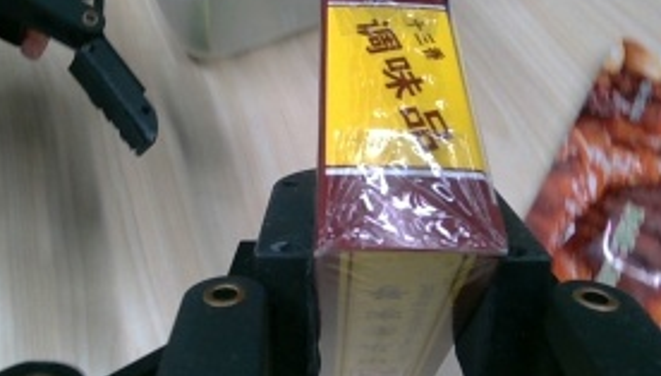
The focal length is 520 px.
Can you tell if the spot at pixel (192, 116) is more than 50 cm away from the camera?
no

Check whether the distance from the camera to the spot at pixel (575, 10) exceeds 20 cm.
yes

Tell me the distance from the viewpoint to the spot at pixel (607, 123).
24.1 cm

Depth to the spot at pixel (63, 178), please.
24.0 cm

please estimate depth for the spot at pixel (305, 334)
8.0 cm

